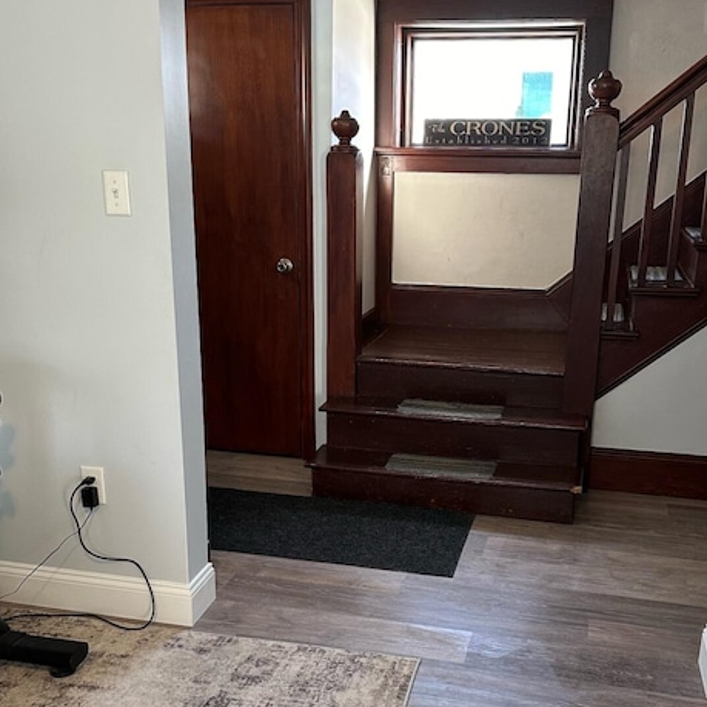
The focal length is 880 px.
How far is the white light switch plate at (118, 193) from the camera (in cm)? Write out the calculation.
Opposite edges: (114, 170), (118, 217)
True size ≈ 13.2 cm
Apparent size = √((118 - 114)² + (217 - 170)²) = 47 px
Depth = focal length · true size / apparent size = 880 · 13.2 / 47 = 247.1 cm
